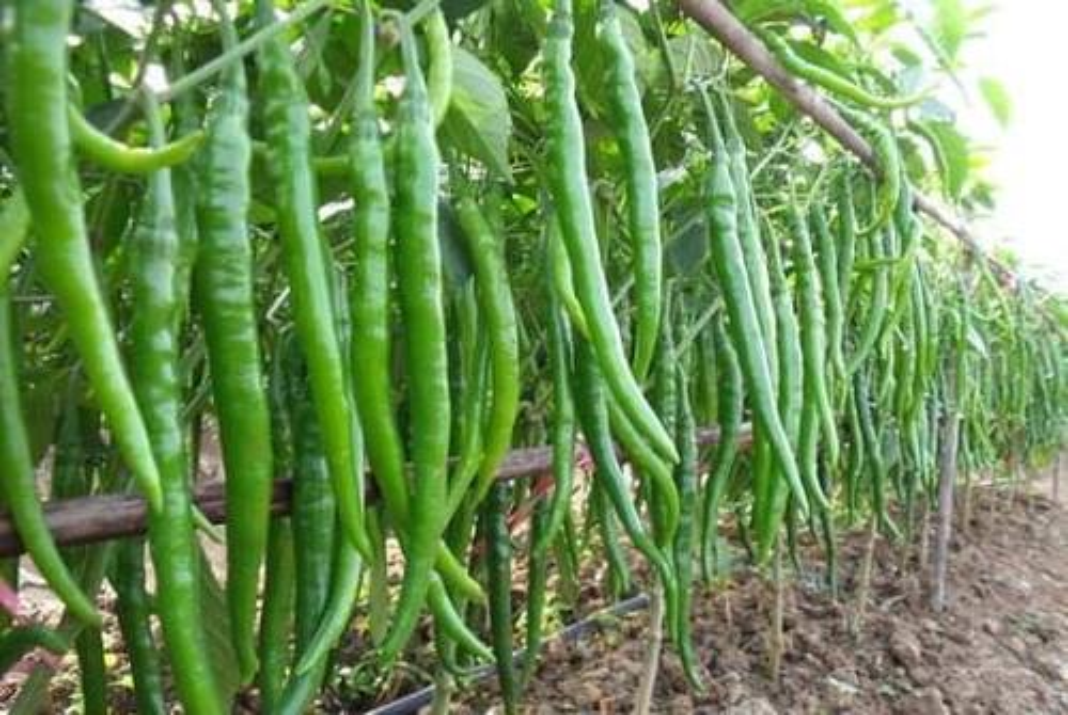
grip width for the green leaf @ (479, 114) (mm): 34
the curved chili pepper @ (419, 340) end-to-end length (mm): 252
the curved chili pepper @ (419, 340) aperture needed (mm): 15
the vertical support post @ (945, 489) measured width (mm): 22
